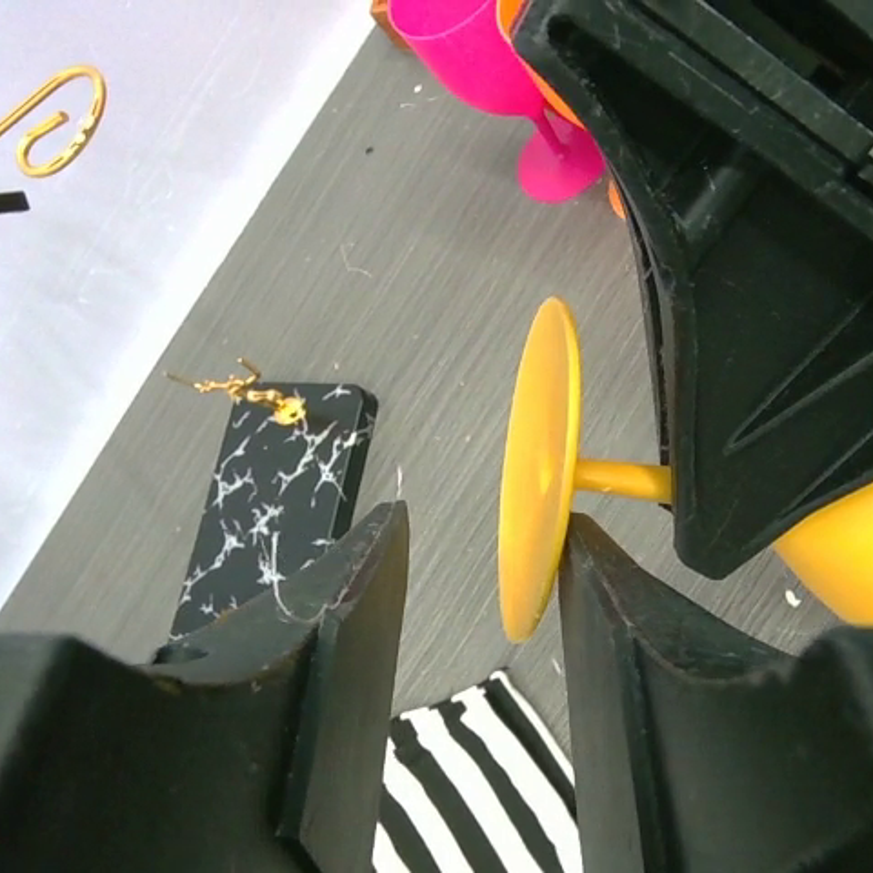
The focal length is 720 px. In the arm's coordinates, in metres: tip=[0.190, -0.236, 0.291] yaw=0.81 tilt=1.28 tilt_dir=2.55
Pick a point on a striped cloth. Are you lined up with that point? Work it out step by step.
Striped cloth: at (479, 781)
Where the gripper would land, going straight down: (514, 536)
Offset right in the picture: about -0.148 m
Offset up in the picture: about -0.079 m
Picture right, in the arm's axes = (cos(yaw), sin(yaw)) = (cos(0.81), sin(0.81)) = (0.689, 0.724)
Picture up, in the arm's axes = (-sin(yaw), cos(yaw)) = (-0.724, 0.689)
Move = offset right * picture right + offset up * picture up = -0.148 * (0.689, 0.724) + (-0.079) * (-0.724, 0.689) = (-0.045, -0.162) m
New position = tip + move = (0.190, -0.236) + (-0.045, -0.162) = (0.145, -0.398) m
Distance to move = sqrt((-0.045)^2 + (-0.162)^2) = 0.168 m
Lined up (within 0.02 m)? 0.168 >= 0.02, so no
